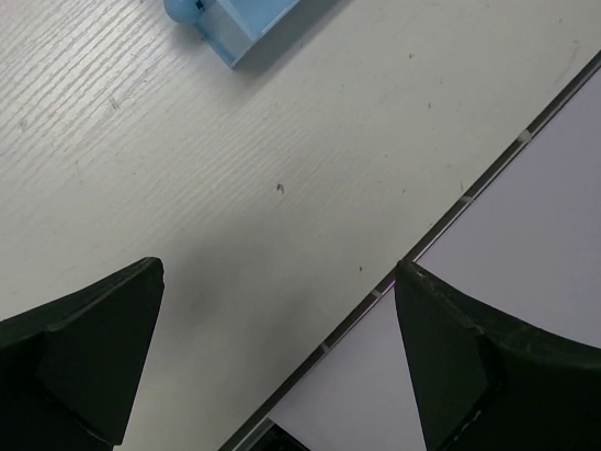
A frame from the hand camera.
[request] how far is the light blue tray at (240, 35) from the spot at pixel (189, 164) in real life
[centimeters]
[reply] 9.1
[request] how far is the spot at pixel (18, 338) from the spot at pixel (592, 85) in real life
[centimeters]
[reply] 39.1
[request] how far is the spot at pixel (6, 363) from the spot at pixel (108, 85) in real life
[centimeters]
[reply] 20.2
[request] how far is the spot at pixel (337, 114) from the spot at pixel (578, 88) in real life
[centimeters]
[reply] 19.7
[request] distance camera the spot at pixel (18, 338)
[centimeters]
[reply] 7.8
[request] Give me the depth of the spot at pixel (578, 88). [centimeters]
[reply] 32.6
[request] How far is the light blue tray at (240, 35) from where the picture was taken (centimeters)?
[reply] 18.8
